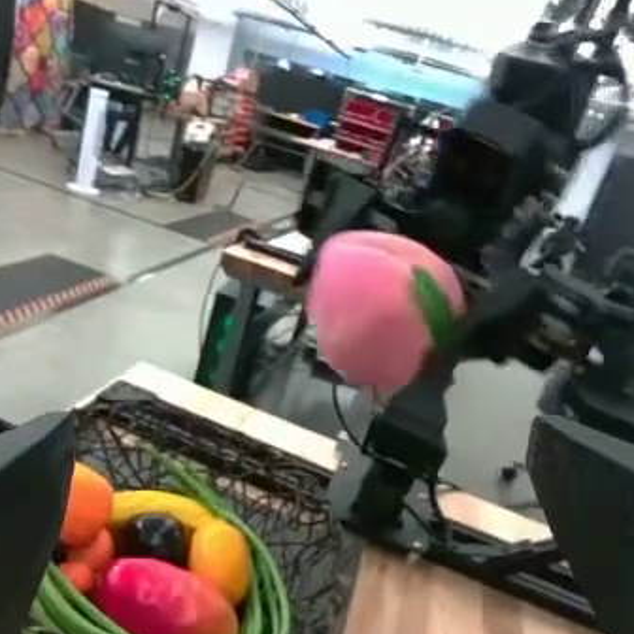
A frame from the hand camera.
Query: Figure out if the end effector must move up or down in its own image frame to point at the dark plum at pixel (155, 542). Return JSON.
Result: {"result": "down"}
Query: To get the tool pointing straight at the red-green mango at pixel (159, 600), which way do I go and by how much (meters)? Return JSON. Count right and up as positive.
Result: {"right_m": -0.086, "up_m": -0.282}
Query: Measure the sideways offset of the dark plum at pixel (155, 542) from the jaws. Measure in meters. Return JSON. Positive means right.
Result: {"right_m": -0.099}
